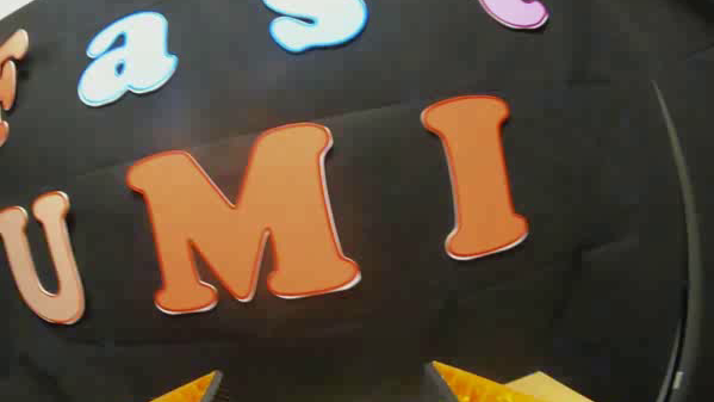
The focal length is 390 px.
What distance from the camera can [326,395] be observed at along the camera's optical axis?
0.648m

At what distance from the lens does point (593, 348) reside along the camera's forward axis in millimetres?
700

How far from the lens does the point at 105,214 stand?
1.853 feet

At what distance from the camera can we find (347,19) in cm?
60.5

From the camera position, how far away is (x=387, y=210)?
61.0 cm

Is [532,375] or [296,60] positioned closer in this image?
[296,60]

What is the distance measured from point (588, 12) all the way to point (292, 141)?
2.540 ft

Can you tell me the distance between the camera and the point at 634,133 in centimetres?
67.6

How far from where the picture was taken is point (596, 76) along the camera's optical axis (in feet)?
2.177

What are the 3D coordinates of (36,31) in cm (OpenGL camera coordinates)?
(-65.9, 41.9, -52.0)

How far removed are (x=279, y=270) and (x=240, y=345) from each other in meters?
0.182

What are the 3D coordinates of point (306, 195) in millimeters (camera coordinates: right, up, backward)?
(-77, 10, -593)

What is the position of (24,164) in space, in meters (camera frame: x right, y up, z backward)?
(-0.631, 0.084, -0.530)

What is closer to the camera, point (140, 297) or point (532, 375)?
point (140, 297)

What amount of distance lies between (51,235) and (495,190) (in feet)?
2.660

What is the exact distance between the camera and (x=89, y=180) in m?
0.555

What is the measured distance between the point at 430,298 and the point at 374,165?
10.78 inches

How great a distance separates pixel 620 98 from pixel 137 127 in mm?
966

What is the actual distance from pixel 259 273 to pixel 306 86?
35.3 centimetres

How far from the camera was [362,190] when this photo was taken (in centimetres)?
60.3

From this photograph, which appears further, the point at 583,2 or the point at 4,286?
the point at 583,2
